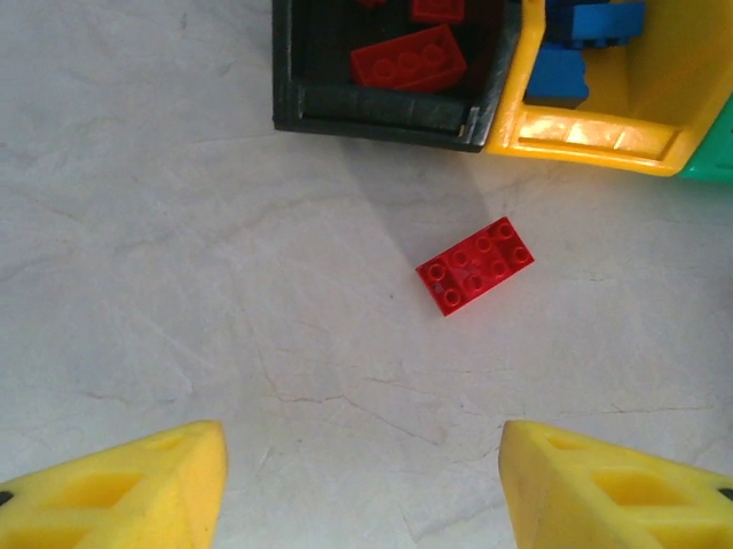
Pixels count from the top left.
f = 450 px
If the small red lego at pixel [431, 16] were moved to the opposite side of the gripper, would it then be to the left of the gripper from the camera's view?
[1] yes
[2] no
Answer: 1
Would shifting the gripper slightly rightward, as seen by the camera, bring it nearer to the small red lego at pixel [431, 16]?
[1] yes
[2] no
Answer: 1
